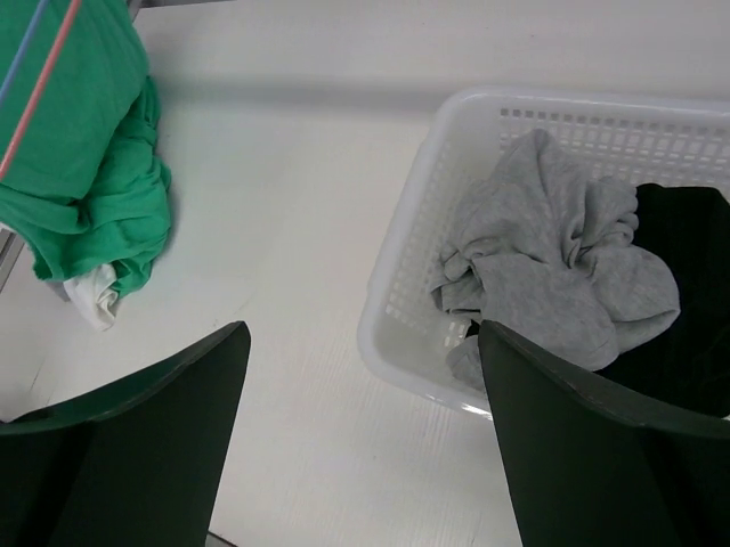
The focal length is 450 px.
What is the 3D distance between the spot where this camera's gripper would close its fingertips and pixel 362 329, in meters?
0.204

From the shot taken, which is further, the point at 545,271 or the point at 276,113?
the point at 276,113

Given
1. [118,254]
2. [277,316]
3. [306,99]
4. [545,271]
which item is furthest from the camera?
[306,99]

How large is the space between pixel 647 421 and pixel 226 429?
0.104 m

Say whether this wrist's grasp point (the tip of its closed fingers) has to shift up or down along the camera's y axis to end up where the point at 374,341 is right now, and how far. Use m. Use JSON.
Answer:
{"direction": "down", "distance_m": 0.031}

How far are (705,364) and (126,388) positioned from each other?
33.9 cm

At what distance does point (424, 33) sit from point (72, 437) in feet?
2.005

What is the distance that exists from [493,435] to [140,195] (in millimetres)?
502

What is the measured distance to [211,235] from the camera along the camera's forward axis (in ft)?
1.878

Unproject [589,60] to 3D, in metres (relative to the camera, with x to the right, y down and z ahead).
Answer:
(0.240, -0.236, 0.475)

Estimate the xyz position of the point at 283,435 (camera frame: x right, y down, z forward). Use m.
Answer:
(-0.086, 0.161, 0.458)

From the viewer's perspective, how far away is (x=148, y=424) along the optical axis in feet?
0.272

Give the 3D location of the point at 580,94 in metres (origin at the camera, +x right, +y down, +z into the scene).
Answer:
(0.172, -0.150, 0.356)

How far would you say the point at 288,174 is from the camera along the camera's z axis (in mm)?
562

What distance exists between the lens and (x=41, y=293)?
2.123 feet

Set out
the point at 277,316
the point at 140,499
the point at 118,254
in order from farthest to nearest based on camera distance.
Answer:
the point at 118,254 → the point at 277,316 → the point at 140,499

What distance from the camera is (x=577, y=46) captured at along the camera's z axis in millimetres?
485

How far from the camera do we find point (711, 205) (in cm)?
33.6

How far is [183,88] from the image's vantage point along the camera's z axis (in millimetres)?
686

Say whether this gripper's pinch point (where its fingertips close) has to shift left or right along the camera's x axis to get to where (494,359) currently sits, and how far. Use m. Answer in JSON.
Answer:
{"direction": "right", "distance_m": 0.040}

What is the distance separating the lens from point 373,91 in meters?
0.558

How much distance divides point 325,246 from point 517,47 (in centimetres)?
31.9

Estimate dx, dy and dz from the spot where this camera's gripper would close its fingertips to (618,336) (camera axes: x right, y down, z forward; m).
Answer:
(0.165, 0.020, 0.137)

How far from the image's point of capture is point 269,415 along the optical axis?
1.539 feet

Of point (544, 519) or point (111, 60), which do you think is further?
point (111, 60)

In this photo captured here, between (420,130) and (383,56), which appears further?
(383,56)

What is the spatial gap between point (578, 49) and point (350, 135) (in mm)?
271
